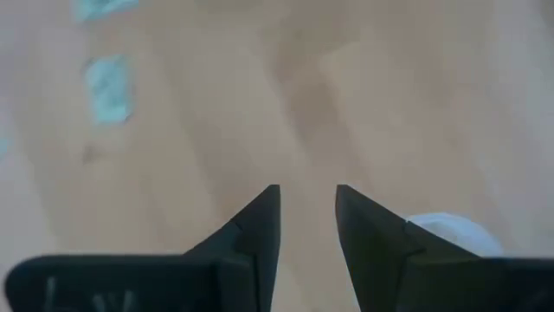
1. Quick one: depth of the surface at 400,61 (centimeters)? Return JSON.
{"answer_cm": 26}
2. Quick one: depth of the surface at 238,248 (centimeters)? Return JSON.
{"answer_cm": 6}
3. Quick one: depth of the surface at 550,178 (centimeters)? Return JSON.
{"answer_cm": 26}
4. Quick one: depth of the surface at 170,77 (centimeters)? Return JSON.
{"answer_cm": 26}
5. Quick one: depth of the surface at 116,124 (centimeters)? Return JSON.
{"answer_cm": 25}
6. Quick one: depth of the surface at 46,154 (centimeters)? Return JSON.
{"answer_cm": 25}
